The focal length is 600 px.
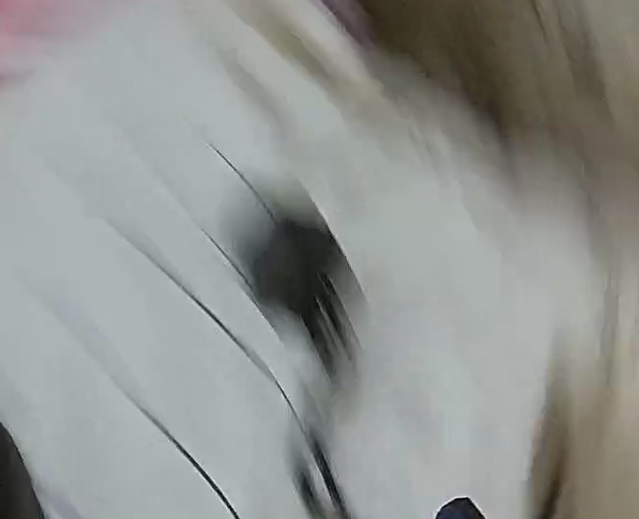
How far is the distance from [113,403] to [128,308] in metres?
0.033

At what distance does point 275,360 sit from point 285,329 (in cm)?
1.4

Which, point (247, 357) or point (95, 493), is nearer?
point (95, 493)

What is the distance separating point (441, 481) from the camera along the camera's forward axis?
7.72 inches

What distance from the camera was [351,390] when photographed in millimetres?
201

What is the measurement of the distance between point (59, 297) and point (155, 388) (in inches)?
1.60

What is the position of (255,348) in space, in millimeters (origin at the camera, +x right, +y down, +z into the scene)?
(-21, 29, 193)

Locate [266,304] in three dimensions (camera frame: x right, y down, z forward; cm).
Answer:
(-1.8, 1.6, 20.6)

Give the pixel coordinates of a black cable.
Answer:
(298, 278)

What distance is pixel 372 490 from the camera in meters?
0.181

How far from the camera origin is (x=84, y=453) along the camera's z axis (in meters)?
0.146

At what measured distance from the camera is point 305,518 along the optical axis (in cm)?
16.5

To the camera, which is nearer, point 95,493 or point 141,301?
point 95,493

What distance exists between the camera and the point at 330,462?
0.180m

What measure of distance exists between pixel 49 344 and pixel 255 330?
6.8 cm

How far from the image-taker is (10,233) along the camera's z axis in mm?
174

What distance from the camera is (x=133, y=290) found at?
18.4 cm
